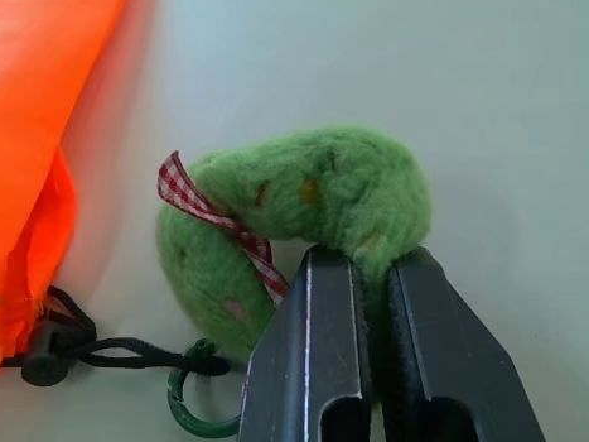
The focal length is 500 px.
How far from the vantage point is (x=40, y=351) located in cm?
11.7

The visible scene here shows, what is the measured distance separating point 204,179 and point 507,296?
64 millimetres

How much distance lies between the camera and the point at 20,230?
135 millimetres

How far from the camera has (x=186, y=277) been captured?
0.318 feet

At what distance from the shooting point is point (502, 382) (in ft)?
0.20

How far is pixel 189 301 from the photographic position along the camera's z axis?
97 mm

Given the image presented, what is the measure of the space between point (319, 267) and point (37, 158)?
111 mm

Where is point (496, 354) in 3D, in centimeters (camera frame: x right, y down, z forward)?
(2.6, 1.7, 6.4)

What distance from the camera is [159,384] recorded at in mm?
113

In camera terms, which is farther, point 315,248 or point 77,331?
point 77,331

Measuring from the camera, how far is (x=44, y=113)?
165 mm

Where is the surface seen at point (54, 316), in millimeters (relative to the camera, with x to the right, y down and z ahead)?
(-61, 24, 128)

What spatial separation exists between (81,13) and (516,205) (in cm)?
17.3

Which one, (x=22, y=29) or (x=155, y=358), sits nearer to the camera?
(x=155, y=358)

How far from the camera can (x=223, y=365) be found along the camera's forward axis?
111 millimetres

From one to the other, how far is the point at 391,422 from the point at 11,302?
102 millimetres

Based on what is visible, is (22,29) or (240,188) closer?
(240,188)
